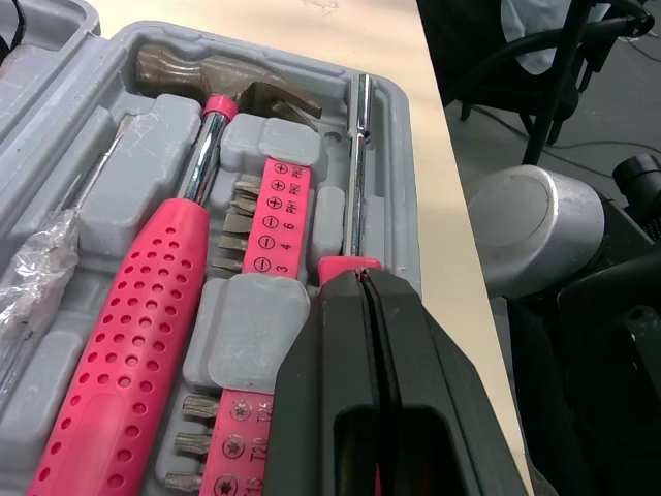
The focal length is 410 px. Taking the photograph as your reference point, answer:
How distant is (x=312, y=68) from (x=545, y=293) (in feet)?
0.70

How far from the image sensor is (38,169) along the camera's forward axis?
0.11 m

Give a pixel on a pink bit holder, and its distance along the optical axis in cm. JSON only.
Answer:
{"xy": [284, 212], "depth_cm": 12.3}

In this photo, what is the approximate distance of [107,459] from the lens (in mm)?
78

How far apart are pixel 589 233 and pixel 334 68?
19.4 centimetres

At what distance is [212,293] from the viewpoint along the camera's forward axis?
0.11m

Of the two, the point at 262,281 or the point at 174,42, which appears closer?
the point at 262,281

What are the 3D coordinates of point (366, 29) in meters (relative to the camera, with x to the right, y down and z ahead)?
(0.021, -0.134, 0.241)

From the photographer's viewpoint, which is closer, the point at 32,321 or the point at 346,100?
the point at 32,321

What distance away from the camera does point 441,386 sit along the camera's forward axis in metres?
0.06

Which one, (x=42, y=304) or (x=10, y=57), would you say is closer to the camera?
(x=42, y=304)

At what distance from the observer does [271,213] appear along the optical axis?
122 mm

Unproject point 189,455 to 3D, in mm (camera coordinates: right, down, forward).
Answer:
(-31, 45, 88)

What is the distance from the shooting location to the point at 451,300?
0.455 ft

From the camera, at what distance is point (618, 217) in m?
0.26

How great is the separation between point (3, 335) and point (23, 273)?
0.051ft

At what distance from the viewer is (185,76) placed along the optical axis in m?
0.15

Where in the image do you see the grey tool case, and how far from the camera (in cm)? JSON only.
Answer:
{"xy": [408, 155], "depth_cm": 15.4}

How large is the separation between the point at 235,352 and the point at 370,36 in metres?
0.21
